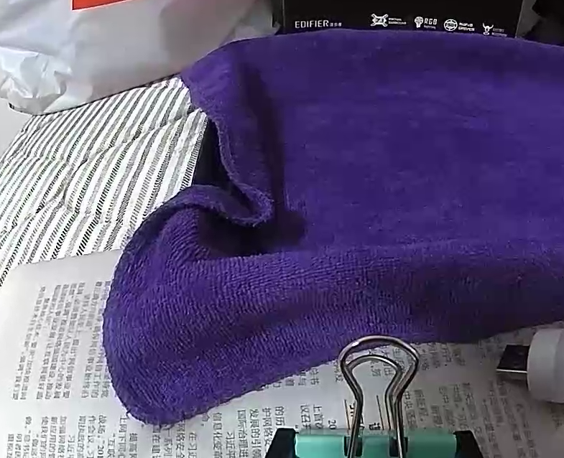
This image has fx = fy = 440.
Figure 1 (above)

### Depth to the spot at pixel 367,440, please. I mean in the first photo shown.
0.097 m.

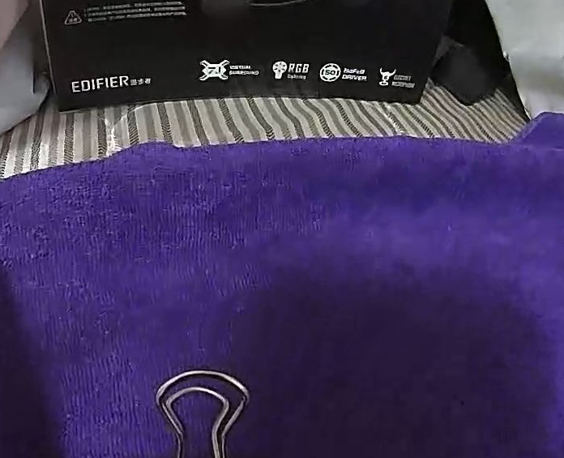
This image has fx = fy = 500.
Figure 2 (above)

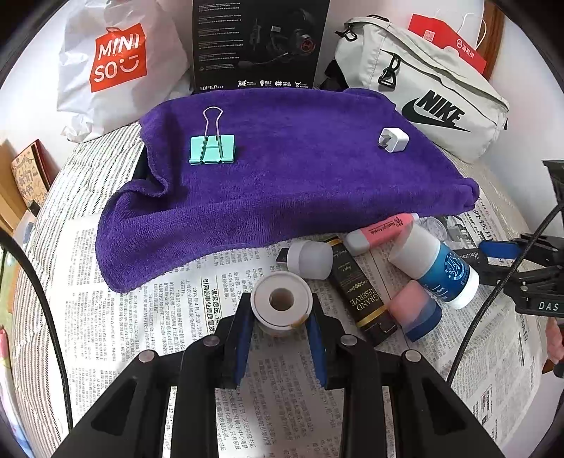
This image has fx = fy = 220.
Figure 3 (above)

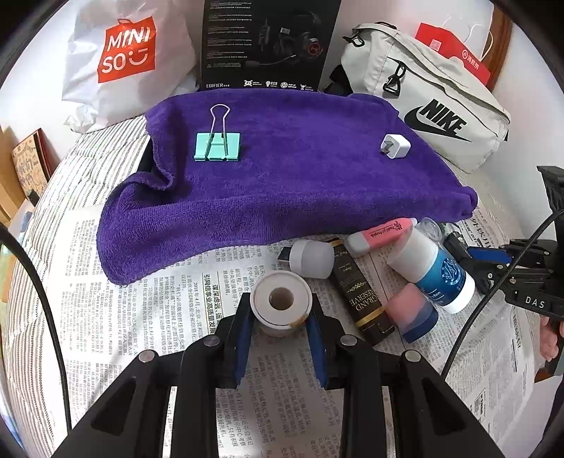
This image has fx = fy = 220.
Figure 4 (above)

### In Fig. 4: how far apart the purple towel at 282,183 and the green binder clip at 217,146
0.070 m.

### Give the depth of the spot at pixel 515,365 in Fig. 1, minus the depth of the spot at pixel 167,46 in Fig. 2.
-0.110 m.

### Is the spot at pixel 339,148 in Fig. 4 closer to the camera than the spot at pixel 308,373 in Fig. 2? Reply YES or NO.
NO.

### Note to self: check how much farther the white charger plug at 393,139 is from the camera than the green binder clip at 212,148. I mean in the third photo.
0.037 m.

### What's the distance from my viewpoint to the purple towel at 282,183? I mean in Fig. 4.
0.178 m.

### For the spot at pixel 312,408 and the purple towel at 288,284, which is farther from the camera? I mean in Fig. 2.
The purple towel at 288,284.

